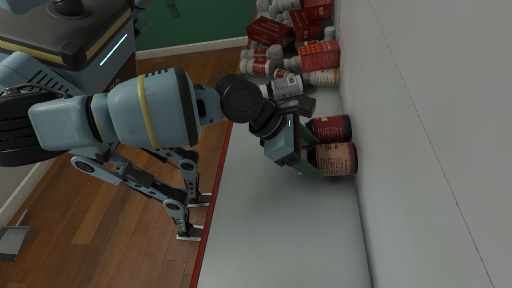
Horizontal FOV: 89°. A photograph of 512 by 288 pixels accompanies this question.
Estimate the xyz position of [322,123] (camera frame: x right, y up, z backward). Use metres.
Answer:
(0.146, 0.045, -0.572)

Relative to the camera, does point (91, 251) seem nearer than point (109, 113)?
No

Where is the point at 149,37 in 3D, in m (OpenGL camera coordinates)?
(-1.242, 1.242, -3.031)

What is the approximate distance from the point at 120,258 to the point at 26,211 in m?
0.921

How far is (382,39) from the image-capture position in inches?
11.93

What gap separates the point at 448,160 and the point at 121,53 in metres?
0.906

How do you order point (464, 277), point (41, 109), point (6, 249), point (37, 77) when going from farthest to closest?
point (6, 249)
point (37, 77)
point (41, 109)
point (464, 277)

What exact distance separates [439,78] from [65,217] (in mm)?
2294

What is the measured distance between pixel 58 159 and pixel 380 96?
8.937 feet

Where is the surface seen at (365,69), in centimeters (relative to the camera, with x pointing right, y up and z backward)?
(16.9, 11.5, -40.2)

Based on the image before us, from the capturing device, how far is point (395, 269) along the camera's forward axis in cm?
29.7

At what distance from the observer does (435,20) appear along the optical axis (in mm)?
177

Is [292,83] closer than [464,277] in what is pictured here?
No

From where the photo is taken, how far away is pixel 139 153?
2128mm

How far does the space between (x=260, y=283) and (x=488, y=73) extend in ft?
1.422

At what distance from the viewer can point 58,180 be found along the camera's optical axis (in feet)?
6.904

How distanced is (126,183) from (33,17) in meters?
0.684

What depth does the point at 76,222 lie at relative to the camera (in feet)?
5.886

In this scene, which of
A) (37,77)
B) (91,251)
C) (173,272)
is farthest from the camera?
(91,251)

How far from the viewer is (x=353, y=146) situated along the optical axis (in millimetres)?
515

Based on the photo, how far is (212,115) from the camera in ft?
1.294

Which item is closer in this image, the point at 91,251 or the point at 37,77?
the point at 37,77

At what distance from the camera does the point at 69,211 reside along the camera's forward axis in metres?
1.870
